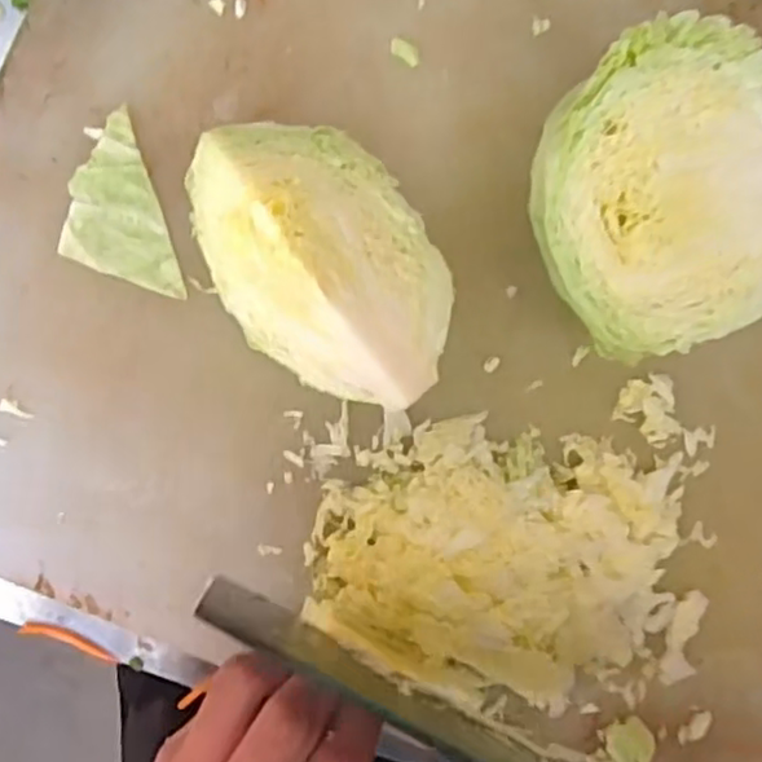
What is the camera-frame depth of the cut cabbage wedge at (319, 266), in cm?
30.6
